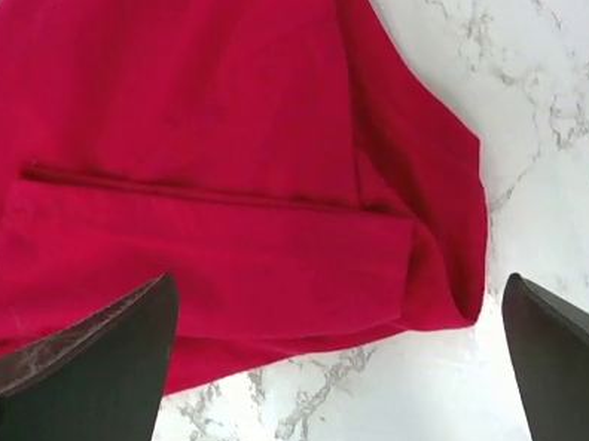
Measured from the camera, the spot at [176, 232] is 9 inches away.
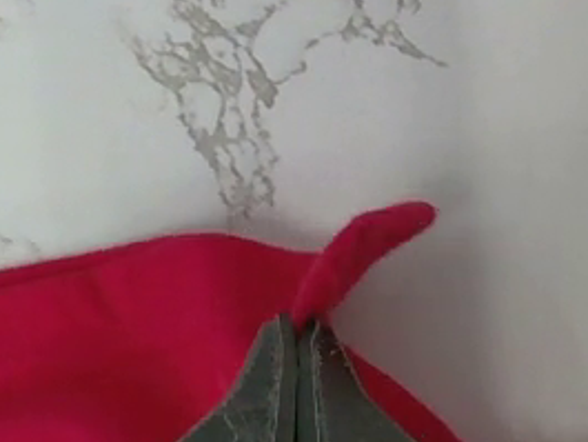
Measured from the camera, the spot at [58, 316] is 8 inches away.
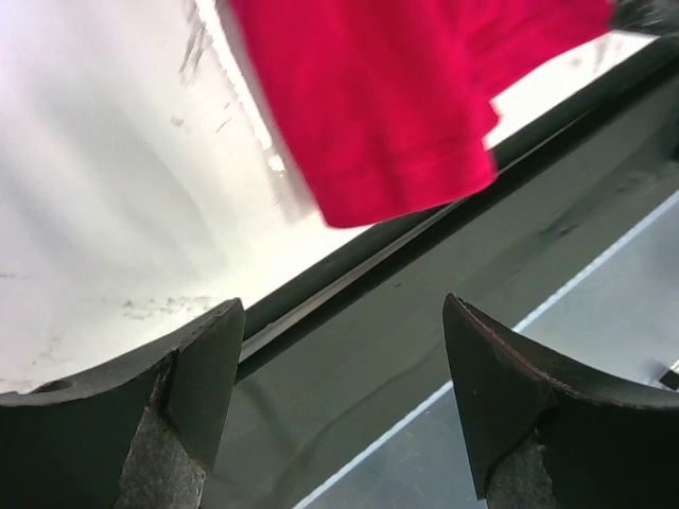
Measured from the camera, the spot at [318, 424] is 9 inches away.
